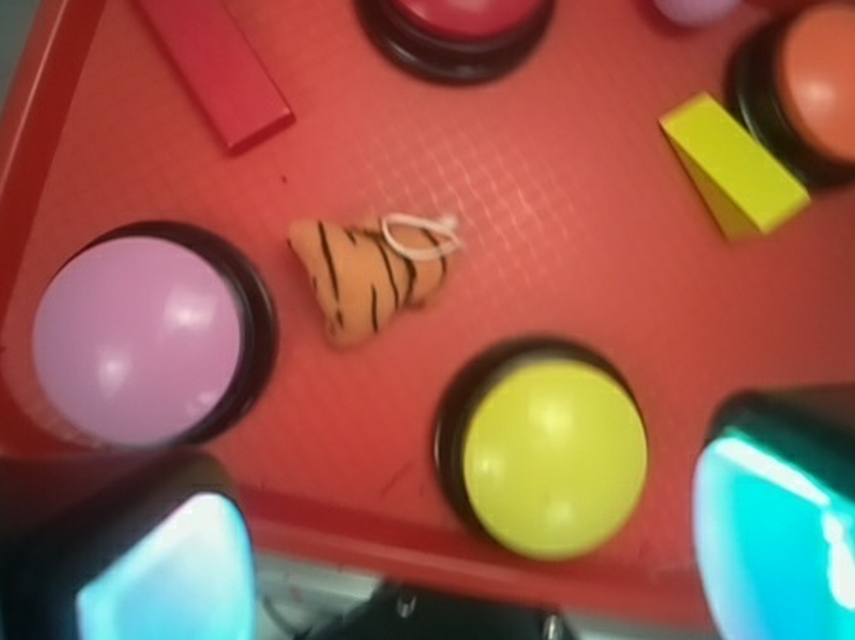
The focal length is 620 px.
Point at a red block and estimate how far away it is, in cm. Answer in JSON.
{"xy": [238, 96], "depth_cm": 23.6}
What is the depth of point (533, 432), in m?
0.224
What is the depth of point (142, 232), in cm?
21.8
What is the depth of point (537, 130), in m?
0.271
